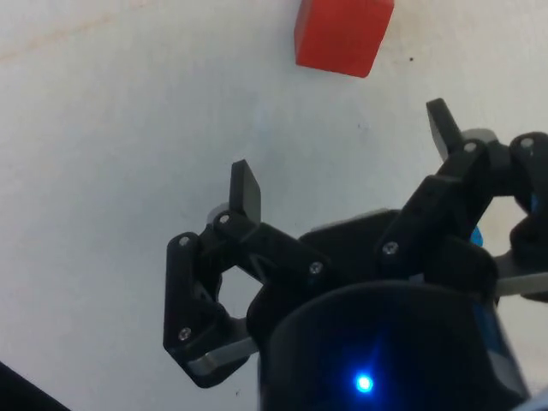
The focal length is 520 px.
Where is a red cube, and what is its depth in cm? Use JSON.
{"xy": [339, 33], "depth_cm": 31.4}
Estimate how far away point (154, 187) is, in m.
0.459
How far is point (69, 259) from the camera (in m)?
0.518
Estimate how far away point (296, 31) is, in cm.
35.1
